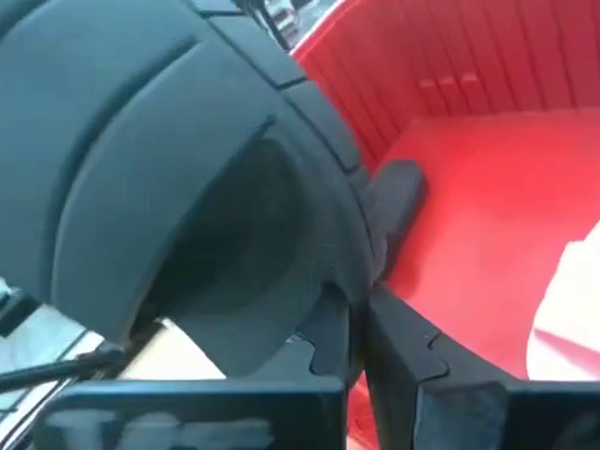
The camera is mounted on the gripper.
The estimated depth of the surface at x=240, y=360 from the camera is 115 mm.
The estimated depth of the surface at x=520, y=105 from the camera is 486 mm.
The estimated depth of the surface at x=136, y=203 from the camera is 87 mm.
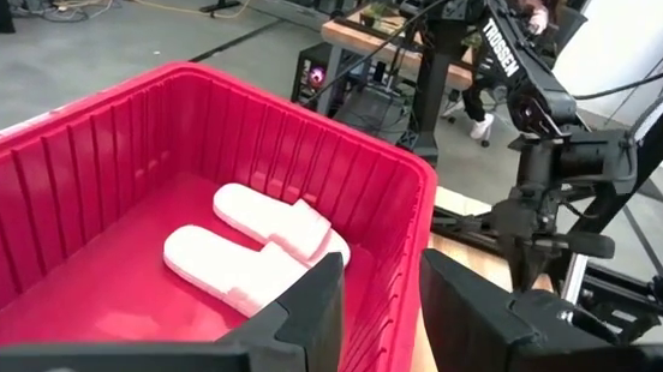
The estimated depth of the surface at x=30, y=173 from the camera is 414 mm.
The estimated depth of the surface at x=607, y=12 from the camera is 4120 mm.
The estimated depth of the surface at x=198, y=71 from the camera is 625 mm.
